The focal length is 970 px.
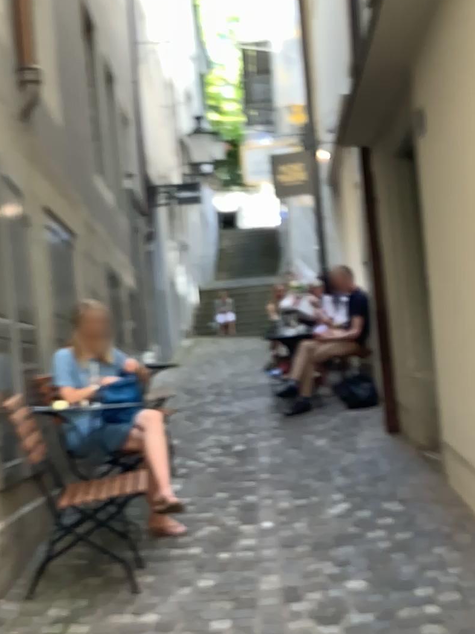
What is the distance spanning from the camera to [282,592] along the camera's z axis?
3972 millimetres

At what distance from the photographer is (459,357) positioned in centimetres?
481

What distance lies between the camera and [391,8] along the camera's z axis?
16.4 feet

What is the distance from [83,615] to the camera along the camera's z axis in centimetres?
384

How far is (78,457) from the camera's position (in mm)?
4894

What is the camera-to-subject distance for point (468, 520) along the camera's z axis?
15.5 feet

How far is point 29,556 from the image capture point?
4528mm
